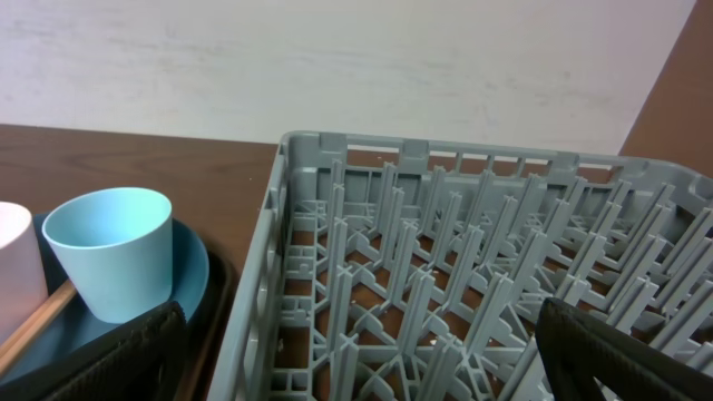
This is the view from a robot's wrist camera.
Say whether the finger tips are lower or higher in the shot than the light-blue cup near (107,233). lower
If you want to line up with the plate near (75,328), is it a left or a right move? left
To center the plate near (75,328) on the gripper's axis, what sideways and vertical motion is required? 20.6 cm left, then 12.5 cm down
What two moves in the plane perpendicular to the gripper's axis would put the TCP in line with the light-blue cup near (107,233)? 19.2 cm left, then 6.9 cm down
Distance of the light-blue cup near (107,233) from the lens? 27.8 cm
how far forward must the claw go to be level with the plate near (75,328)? 12.7 cm
